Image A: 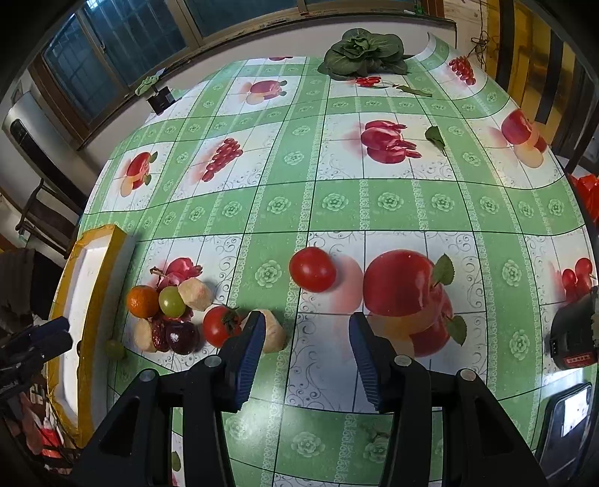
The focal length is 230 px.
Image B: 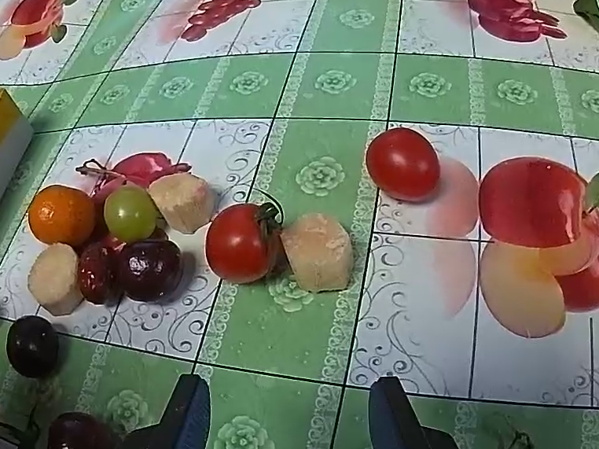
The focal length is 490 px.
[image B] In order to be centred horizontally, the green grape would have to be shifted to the right.
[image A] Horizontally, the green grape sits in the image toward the left.
